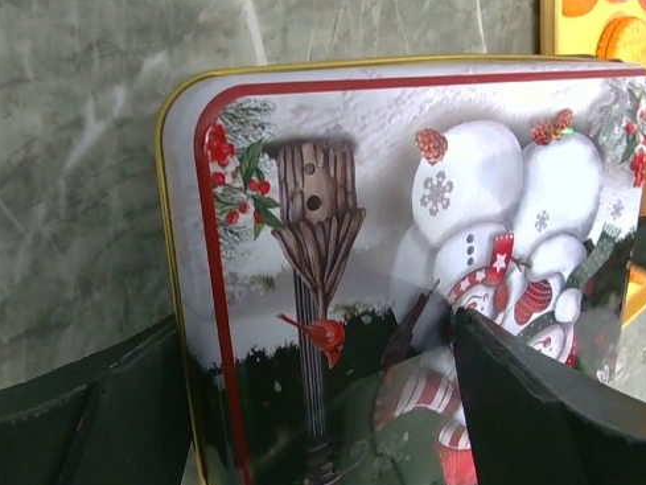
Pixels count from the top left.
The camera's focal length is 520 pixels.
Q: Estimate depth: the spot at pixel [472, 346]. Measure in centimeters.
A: roughly 12.4 centimetres
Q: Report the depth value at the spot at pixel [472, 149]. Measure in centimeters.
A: roughly 13.5 centimetres
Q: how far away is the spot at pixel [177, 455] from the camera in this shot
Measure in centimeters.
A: roughly 12.3 centimetres
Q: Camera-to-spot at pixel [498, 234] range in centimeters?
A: roughly 14.8 centimetres
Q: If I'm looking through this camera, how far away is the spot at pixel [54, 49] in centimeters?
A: roughly 13.2 centimetres
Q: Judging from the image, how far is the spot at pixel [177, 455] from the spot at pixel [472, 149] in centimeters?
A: roughly 10.6 centimetres
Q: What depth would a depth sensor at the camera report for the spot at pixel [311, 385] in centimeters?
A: roughly 12.3 centimetres
